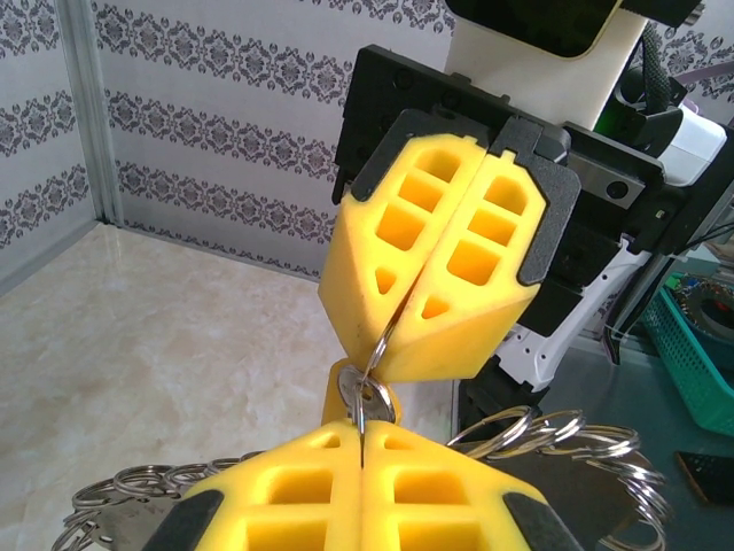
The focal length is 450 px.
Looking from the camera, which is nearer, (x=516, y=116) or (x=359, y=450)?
(x=359, y=450)

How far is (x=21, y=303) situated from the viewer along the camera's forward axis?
67.8 centimetres

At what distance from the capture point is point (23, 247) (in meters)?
0.754

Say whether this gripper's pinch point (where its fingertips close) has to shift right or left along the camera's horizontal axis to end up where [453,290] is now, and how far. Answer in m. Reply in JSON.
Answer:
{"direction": "right", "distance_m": 0.020}

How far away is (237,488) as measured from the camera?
0.214 ft

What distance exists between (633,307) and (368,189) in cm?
82.3

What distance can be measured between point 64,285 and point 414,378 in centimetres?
79.1

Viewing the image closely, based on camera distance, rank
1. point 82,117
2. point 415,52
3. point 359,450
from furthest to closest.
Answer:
point 82,117 → point 415,52 → point 359,450

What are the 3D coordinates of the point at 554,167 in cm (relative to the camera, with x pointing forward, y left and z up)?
(12.0, -5.2, 3.0)

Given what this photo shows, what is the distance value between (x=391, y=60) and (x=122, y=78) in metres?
0.810

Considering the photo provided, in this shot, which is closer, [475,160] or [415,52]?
[475,160]

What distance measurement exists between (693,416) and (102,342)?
3.027ft

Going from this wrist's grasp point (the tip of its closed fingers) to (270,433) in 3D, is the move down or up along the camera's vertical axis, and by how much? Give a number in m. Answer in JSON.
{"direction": "down", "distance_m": 0.165}

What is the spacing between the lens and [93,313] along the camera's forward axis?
2.264ft

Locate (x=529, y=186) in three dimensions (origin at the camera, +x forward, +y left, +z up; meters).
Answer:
(0.116, -0.044, 0.024)

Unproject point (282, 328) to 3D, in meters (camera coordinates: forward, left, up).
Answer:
(0.738, 0.125, -0.081)

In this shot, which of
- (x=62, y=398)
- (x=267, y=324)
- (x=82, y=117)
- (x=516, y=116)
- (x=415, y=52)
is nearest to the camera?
(x=516, y=116)

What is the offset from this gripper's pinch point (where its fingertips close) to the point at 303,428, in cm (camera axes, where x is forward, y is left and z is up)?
(50.5, 7.5, -16.4)

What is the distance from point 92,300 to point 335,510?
2.544 ft

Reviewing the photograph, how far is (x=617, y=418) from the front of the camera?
0.707 m

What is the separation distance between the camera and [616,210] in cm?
14.5

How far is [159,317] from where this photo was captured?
2.324ft

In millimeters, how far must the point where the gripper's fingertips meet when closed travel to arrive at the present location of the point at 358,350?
20

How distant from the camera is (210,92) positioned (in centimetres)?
75.7

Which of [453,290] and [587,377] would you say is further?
[587,377]

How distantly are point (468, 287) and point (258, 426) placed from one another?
1.793 ft

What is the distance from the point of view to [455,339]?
0.330 ft
